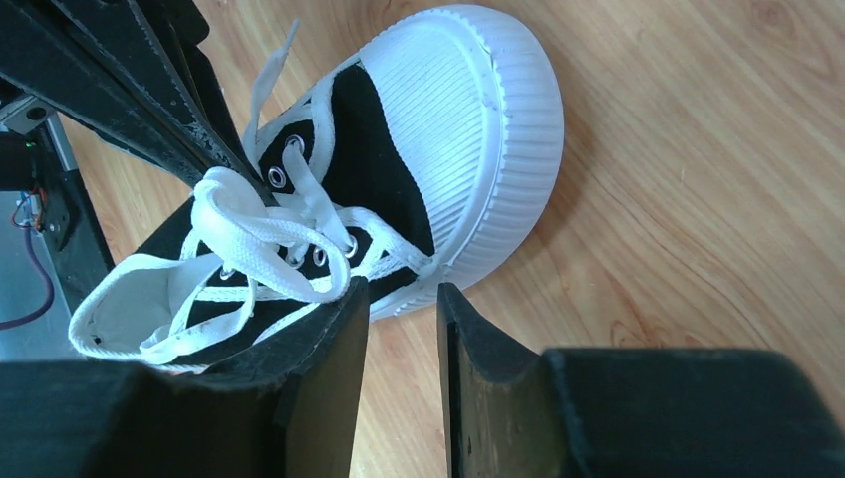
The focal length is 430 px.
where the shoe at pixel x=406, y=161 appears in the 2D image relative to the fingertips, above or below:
above
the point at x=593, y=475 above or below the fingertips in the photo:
below
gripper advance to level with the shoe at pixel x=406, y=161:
2.9 centimetres
